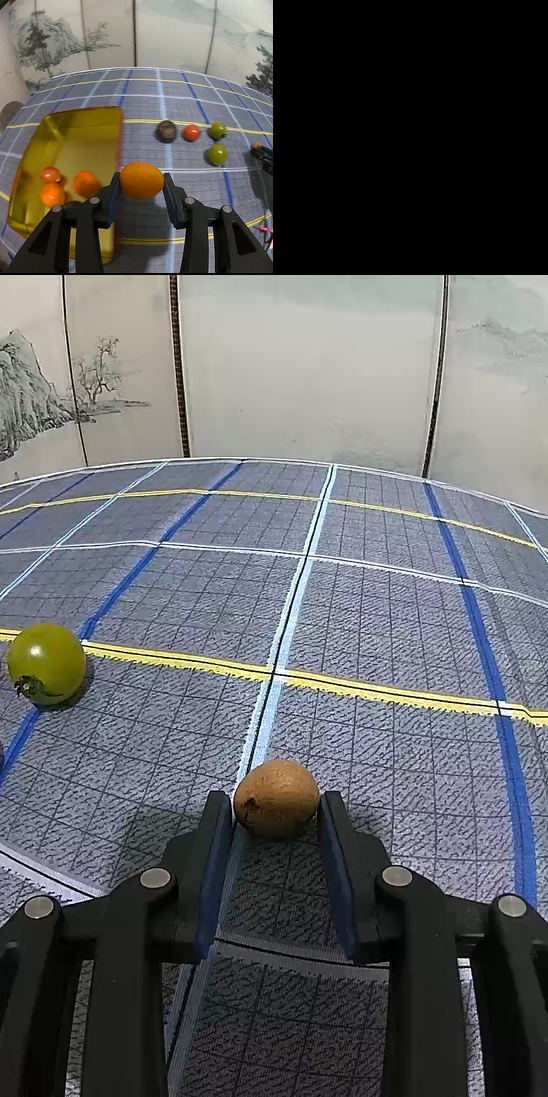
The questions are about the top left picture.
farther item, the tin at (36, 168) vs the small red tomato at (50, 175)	tin
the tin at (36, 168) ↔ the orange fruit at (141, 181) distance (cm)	22.2
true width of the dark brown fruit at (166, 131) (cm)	3.8
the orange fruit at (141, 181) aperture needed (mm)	37
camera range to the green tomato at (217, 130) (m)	0.217
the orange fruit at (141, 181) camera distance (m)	0.100
